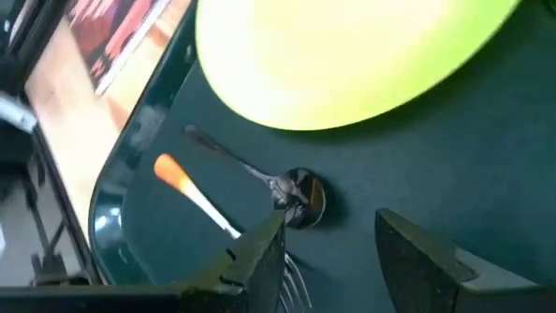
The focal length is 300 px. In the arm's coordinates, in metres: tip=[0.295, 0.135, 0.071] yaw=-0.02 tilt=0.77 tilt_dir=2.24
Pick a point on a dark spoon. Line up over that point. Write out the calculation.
Dark spoon: pixel (282, 188)
Spot straight below the gripper: (396, 225)
Gap right in the picture ~ -0.062 m
Gap up in the picture ~ 0.023 m
Picture right, in the arm's axes = (cos(yaw), sin(yaw)) = (cos(-0.02), sin(-0.02)) = (1.000, -0.020)
Picture up, in the arm's axes = (-sin(yaw), cos(yaw)) = (0.020, 1.000)
Move = gap right * picture right + gap up * picture up = -0.062 * (1.000, -0.020) + 0.023 * (0.020, 1.000) = (-0.062, 0.024) m
Goal = tip + move = (0.295, 0.135) + (-0.062, 0.024) = (0.233, 0.159) m
Length of the move = sqrt((-0.062)**2 + 0.024**2) = 0.066 m
Lined up before moving (within 0.02 m)? 0.066 >= 0.02, so no
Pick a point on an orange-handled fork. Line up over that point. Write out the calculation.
Orange-handled fork: pixel (192, 198)
Spot straight below the gripper: (396, 225)
Gap right in the picture ~ -0.169 m
Gap up in the picture ~ 0.024 m
Picture right, in the arm's axes = (cos(yaw), sin(yaw)) = (cos(-0.02), sin(-0.02)) = (1.000, -0.020)
Picture up, in the arm's axes = (-sin(yaw), cos(yaw)) = (0.020, 1.000)
Move = gap right * picture right + gap up * picture up = -0.169 * (1.000, -0.020) + 0.024 * (0.020, 1.000) = (-0.169, 0.027) m
Goal = tip + move = (0.295, 0.135) + (-0.169, 0.027) = (0.126, 0.162) m
Length of the move = sqrt((-0.169)**2 + 0.027**2) = 0.171 m
Lined up before moving (within 0.02 m)? 0.171 >= 0.02, so no
